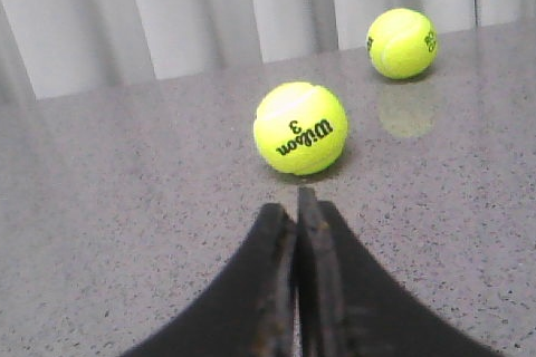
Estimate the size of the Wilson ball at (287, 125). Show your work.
Physical span ≈ 6.4 cm
Edge pixels: (255, 119), (345, 137)
Span in the image = √((345 - 255)² + (137 - 119)²) = 92 px
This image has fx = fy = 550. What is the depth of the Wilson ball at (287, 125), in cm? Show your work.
Depth = focal length · physical span / span in the image = 550 · 6.4 / 92 = 38.3 cm
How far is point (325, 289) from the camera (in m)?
0.085
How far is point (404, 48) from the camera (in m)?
0.502
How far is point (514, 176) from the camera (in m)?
0.352
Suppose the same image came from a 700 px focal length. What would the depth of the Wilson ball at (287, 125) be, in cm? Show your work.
Depth = focal length · physical span / span in the image = 700 · 6.4 / 92 = 48.7 cm
